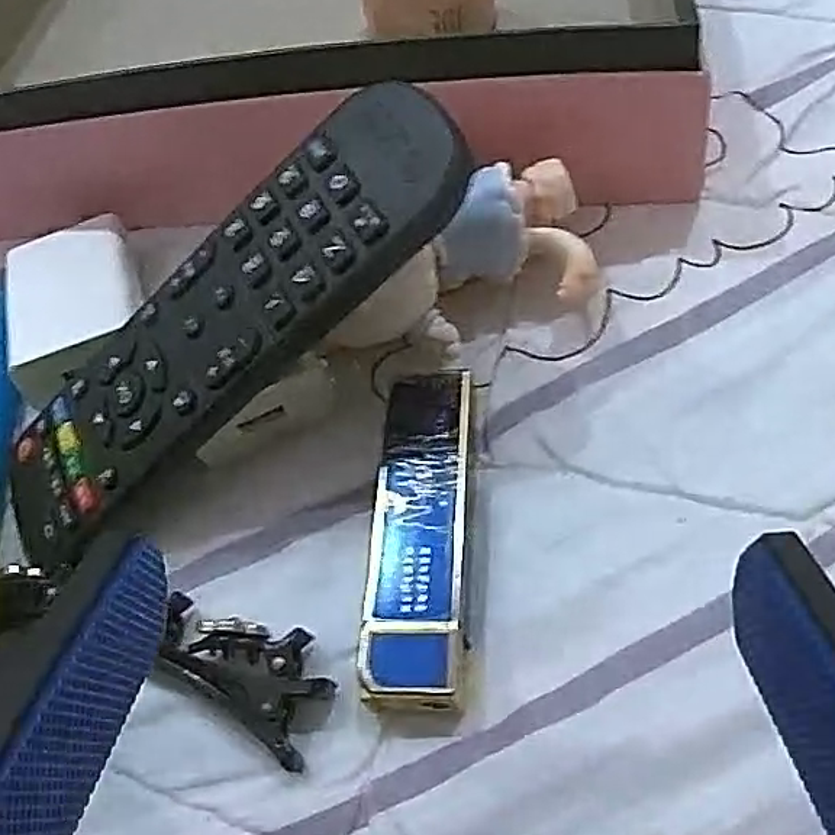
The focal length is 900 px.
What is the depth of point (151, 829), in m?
0.162
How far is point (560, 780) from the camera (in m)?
0.159
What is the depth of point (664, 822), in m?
0.150
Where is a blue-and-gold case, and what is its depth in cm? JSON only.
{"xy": [416, 638], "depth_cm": 17.2}
